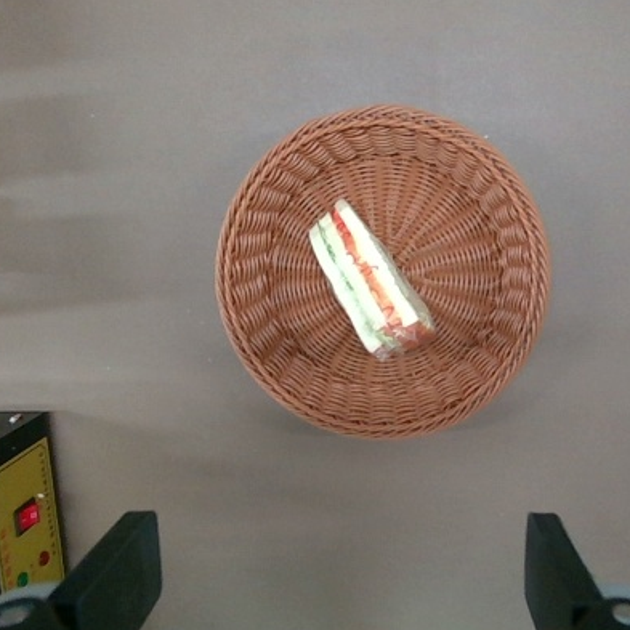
Is the basket at (488, 186)'s width bigger than 670mm? True or false? Answer: false
What is the distance between the camera and the basket at (488, 186)? Roughly is fine. Answer: approx. 547mm
Distance from the basket at (488, 186) to the sandwich at (366, 281)? Roughly is fine. Answer: approx. 143mm
How far from the camera would you say the sandwich at (366, 281) is? Roughly is fine. Answer: approx. 503mm
